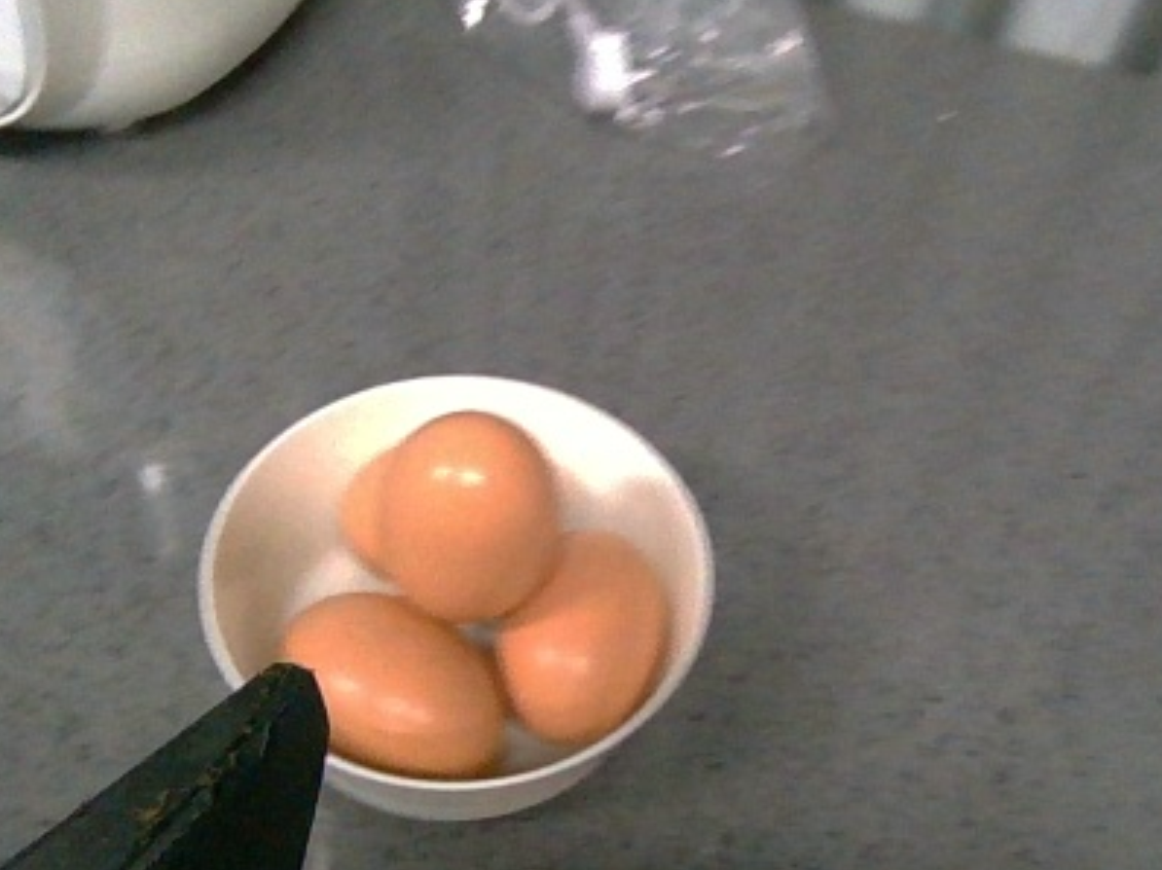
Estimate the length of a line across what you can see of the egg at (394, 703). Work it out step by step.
True size ≈ 4.1 cm
Edges: (394, 597), (394, 772)
Apparent size = 772 - 597 = 175 px
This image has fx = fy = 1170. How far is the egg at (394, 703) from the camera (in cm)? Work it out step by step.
Depth = focal length · true size / apparent size = 1170 · 4.1 / 175 = 27.4 cm
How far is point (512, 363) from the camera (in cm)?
39.0
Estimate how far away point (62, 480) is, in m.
0.331
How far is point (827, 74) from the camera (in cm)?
55.4
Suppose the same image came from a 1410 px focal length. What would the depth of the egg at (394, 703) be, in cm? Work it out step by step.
Depth = focal length · true size / apparent size = 1410 · 4.1 / 175 = 33.0 cm
